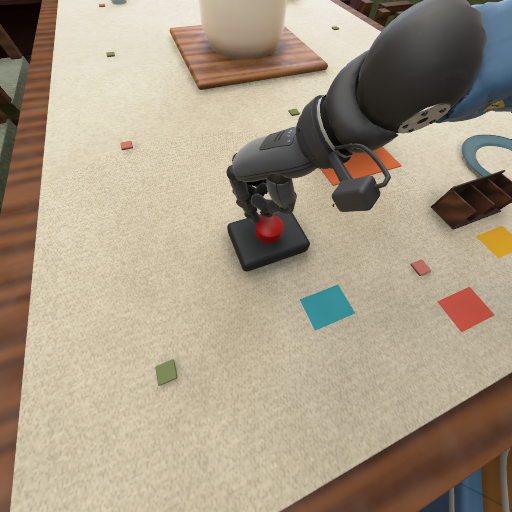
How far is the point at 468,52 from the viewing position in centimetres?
12.1

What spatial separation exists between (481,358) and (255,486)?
1.107ft

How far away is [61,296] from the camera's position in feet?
1.041

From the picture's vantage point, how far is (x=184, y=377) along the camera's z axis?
273 mm

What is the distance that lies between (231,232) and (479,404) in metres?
0.412

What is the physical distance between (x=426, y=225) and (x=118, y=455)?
57.5 cm

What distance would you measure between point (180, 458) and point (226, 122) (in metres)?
0.634

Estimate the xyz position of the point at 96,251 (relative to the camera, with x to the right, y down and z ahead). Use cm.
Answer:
(-26.6, -0.7, 35.4)

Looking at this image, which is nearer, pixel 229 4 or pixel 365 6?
pixel 229 4

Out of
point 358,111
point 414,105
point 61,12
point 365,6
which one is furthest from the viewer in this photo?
point 365,6

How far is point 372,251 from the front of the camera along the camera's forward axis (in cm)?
37.0

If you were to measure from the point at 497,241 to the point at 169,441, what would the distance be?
1.996 feet

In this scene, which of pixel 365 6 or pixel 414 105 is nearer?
pixel 414 105

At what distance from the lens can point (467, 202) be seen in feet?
1.314

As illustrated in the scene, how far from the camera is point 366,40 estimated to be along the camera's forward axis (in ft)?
2.636

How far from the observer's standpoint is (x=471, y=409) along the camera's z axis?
273 millimetres

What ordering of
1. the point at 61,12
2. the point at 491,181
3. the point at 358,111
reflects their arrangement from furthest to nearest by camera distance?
the point at 61,12, the point at 491,181, the point at 358,111

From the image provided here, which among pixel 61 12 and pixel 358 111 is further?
pixel 61 12

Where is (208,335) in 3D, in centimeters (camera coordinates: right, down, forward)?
(-6.7, 11.1, 29.8)

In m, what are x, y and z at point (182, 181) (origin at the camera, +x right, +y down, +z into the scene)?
(-0.150, -0.152, 0.434)

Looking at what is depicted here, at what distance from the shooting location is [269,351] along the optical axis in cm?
29.1

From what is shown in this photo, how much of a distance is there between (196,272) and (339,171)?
255 mm

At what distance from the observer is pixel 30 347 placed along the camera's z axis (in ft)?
0.932
